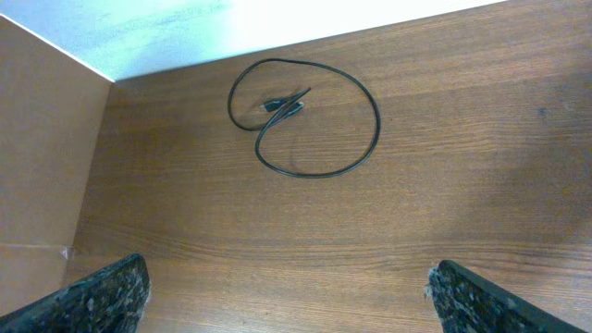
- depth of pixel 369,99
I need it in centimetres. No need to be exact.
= 51
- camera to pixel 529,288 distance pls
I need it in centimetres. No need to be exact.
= 37
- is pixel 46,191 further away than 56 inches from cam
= No.
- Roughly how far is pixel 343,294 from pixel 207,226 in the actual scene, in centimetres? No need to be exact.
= 27
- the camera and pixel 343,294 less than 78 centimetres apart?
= Yes.
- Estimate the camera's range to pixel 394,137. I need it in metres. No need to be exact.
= 0.48
